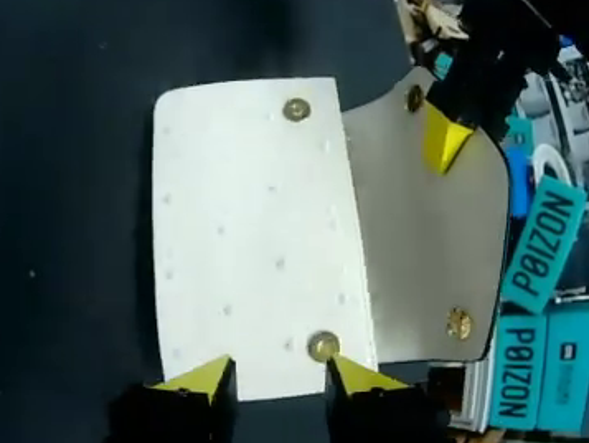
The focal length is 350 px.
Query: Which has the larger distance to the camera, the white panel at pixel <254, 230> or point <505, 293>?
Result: Of the white panel at pixel <254, 230> and point <505, 293>, the camera is farther from point <505, 293>.
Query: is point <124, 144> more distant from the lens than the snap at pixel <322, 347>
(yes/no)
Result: yes
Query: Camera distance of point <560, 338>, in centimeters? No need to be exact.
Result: From the viewpoint of this photo, point <560, 338> is 70 centimeters away.
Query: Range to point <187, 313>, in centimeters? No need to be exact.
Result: Looking through the camera, point <187, 313> is about 19 centimeters away.
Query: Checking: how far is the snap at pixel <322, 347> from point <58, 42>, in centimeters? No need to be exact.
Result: A straight line from the snap at pixel <322, 347> to point <58, 42> would be 29 centimeters long.
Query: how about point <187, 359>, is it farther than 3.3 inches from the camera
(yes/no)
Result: yes
